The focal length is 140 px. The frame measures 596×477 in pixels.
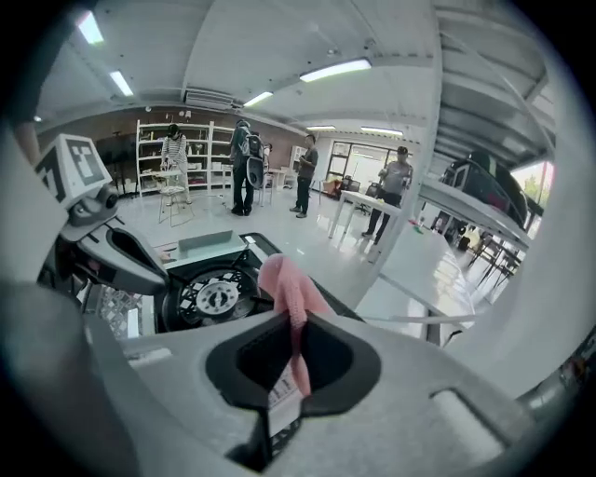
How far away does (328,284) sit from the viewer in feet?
4.335

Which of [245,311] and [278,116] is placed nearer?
[245,311]

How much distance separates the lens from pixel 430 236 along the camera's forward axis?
130.7 cm

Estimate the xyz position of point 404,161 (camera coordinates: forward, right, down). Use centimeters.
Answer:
(164.0, 156.2, -116.7)

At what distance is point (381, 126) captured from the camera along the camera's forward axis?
2.970m

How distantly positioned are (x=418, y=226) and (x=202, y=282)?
2155 mm

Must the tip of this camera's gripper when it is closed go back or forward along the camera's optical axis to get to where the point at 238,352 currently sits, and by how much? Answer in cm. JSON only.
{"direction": "back", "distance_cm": 5.7}

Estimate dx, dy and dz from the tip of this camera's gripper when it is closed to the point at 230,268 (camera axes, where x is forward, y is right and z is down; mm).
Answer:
(151, -129, 4)

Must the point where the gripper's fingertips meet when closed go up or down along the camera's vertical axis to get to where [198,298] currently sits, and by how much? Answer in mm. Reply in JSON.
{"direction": "down", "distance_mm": 42}

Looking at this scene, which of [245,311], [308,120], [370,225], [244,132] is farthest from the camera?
[308,120]

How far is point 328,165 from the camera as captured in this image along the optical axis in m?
5.483

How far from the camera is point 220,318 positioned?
0.174 meters

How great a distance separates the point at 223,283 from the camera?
0.752 ft

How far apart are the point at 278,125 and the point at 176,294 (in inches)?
236.81

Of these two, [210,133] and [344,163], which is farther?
[344,163]

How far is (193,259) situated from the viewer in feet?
0.855

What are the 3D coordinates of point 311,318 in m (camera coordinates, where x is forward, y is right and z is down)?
(0.089, 0.008, 0.053)

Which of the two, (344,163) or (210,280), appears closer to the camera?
(210,280)

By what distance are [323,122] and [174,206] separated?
198.09 inches

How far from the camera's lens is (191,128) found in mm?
2720

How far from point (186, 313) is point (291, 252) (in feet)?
5.061

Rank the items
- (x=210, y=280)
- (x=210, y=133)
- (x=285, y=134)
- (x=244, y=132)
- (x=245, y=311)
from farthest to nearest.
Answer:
(x=285, y=134)
(x=210, y=133)
(x=244, y=132)
(x=210, y=280)
(x=245, y=311)

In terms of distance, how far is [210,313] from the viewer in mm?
173

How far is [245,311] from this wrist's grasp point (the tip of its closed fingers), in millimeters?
127

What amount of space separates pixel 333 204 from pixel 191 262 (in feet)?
14.752

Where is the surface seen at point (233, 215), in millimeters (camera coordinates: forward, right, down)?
(2321, -1170, -429)

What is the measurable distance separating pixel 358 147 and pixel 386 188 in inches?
155.37
